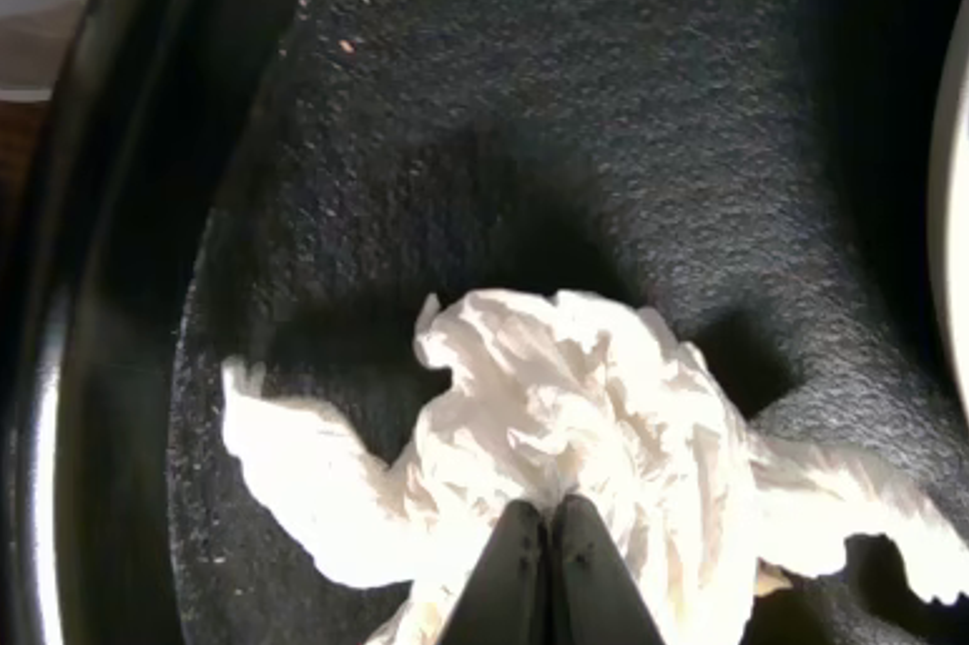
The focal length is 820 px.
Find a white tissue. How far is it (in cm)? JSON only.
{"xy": [583, 410], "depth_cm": 11.2}
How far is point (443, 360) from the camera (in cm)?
11.7
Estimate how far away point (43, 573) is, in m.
0.108
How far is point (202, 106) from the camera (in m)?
0.105
